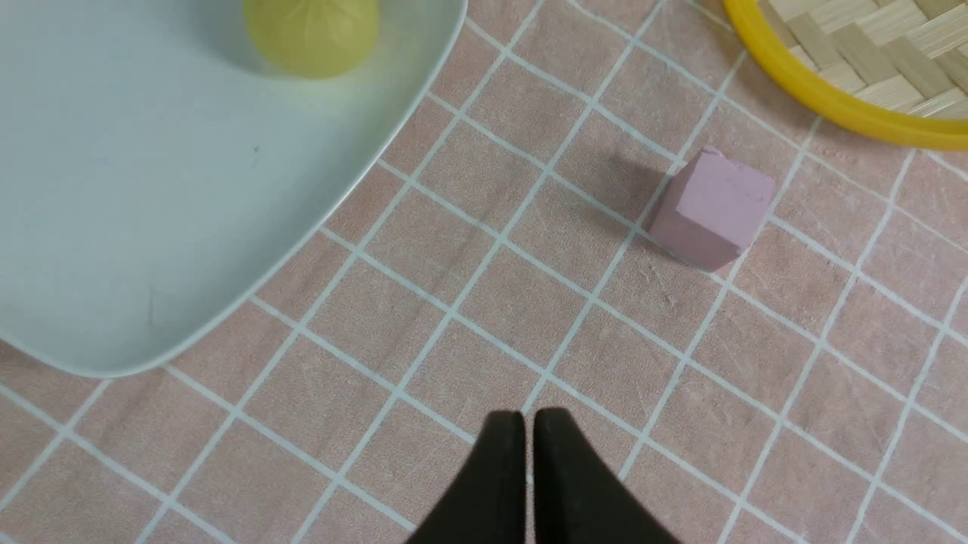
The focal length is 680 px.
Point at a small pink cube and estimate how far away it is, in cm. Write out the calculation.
Position in the image: (710, 208)
Opposite edges: (683, 262), (734, 162)
Apparent size = sqrt((734 - 683)^2 + (262 - 162)^2) = 112 px
Physical size ≈ 4.9 cm
Distance = focal length * physical size / apparent size = 680 * 4.9 / 112 = 29.8 cm
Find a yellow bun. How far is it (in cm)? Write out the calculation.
Position in the image: (310, 34)
Opposite edges: (251, 39), (375, 39)
Apparent size = 375 - 251 = 124 px
Physical size ≈ 5.1 cm
Distance = focal length * physical size / apparent size = 680 * 5.1 / 124 = 28.0 cm
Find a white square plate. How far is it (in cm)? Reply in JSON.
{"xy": [152, 196], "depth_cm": 29.1}
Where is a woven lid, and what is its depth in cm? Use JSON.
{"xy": [862, 84], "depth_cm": 33.9}
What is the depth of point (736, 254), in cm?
28.8
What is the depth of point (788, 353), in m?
0.310
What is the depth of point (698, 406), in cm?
29.9
